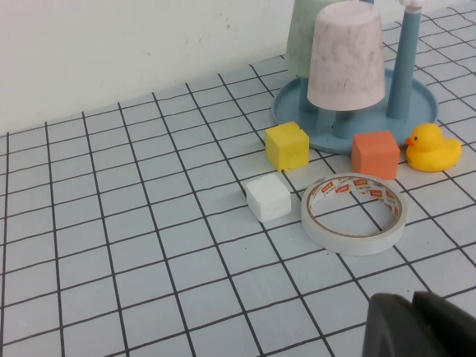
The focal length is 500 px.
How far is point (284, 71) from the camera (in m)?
0.68
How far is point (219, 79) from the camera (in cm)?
67.9
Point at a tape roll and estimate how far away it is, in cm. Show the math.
Pixel: (347, 244)
Edges: (302, 207), (405, 221)
Apparent size = √((405 − 302)² + (221 − 207)²) = 104 px
Actual size ≈ 8.8 cm
Distance = focal length × actual size ÷ apparent size = 500 × 8.8 ÷ 104 = 42.3 cm
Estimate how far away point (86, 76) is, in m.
0.62
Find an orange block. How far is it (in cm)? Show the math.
Pixel: (374, 150)
Edges: (352, 150), (399, 156)
Apparent size = √((399 − 352)² + (156 − 150)²) = 47 px
Actual size ≈ 4.4 cm
Distance = focal length × actual size ÷ apparent size = 500 × 4.4 ÷ 47 = 46.8 cm
